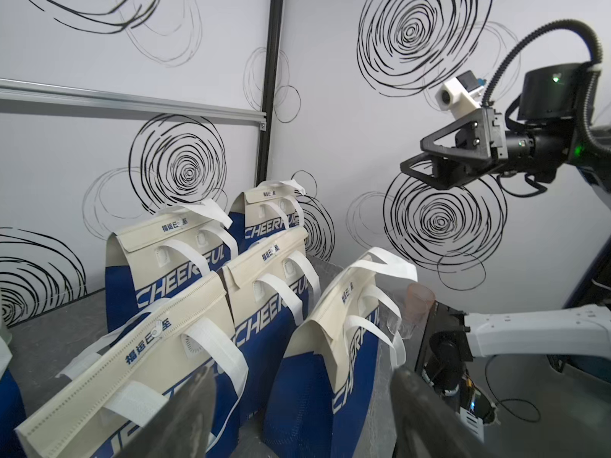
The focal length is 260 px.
Depth to the spot at pixel (58, 52), please. No need to be exact. Tell me briefly.
That's 47 centimetres.
Range to the spot at pixel (422, 327)? No need to be exact. Tell me briefly.
Maybe 69 centimetres.
Give me the depth of the spot at pixel (420, 287). No need to be exact. Tell me briefly.
Close to 73 centimetres.
